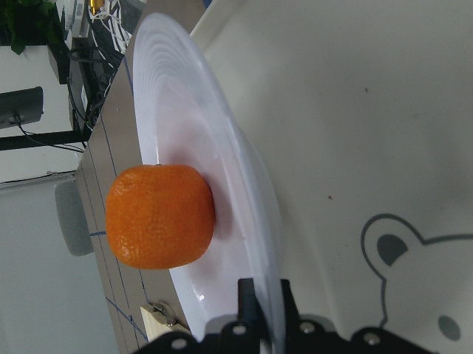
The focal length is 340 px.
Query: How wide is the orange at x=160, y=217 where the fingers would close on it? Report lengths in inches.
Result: About 2.5 in.
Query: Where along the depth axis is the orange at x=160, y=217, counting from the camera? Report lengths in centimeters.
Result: About 17.5 cm.
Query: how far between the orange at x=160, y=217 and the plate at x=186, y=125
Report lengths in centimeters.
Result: About 7.1 cm.
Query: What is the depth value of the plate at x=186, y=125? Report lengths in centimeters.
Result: About 22.1 cm.
